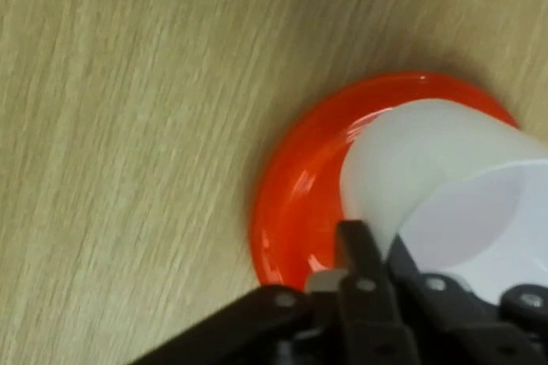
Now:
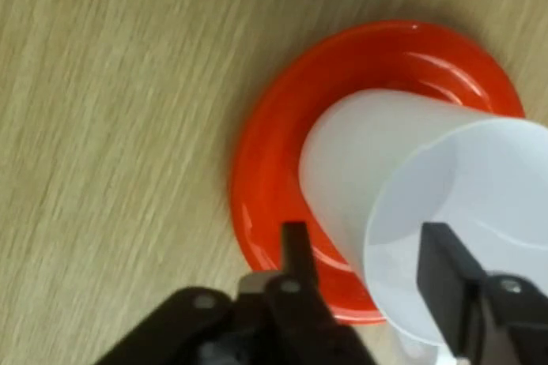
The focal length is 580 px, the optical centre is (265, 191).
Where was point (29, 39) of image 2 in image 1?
[62, 111]
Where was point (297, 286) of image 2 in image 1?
on the gripper
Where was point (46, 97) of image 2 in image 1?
[79, 162]
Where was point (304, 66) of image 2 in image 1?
[315, 122]
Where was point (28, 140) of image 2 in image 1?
[64, 200]
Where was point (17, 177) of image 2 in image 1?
[55, 234]
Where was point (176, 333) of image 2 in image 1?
on the gripper
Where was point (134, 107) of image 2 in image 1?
[159, 166]
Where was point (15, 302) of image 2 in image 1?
[56, 346]
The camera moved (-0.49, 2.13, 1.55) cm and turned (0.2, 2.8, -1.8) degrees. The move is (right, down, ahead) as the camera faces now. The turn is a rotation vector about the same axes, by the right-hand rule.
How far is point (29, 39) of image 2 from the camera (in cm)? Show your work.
Match in image 1: (62, 111)
Lens distortion: small
With the camera's turn undone = (62, 111) rotated by (-0.2, -2.8, 1.8) degrees = (32, 105)
Parallax in y = 105 - 39 = 66 px
Pixels from centre = 105 - 191 = -86 px
Depth = (focal length * move down - pixels from centre * move ahead) / parallax = (580 * 2.13 - (-86) * 1.55) / 66 = (1235.4 - (-133.3)) / 66 = 1368.7 / 66 = 20.7 cm
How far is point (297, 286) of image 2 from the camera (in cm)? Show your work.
Match in image 1: it moves with the camera, so can't triangulate
Depth by eye: about 12.7 cm
